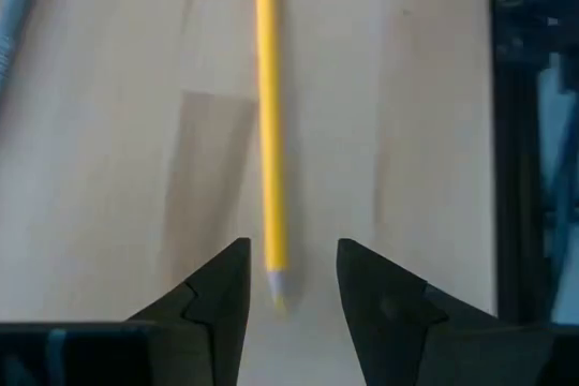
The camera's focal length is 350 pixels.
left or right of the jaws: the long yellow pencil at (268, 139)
I'd say left.
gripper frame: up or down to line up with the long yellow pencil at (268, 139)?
Move up.
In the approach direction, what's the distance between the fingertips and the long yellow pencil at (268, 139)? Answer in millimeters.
About 43 millimeters along the axis.
